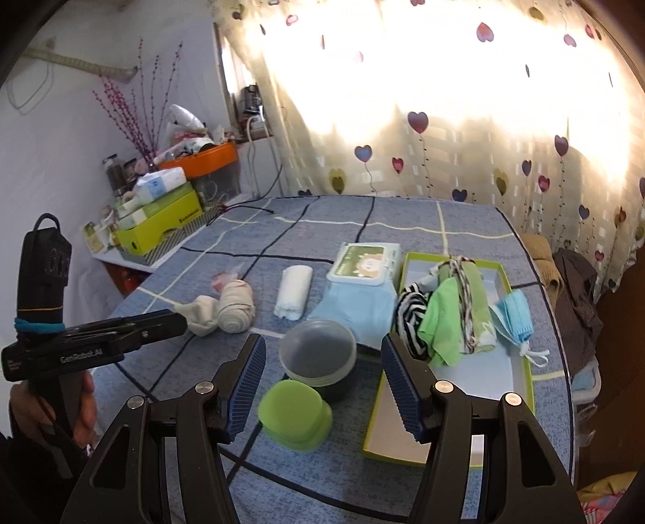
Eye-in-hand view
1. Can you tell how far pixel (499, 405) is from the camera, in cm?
6 cm
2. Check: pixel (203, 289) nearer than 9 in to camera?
nope
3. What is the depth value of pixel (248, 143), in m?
0.77 m
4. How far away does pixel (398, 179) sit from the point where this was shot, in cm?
64 cm
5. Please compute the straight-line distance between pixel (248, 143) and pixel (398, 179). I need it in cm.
53 cm
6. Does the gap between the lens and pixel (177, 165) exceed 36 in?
nope
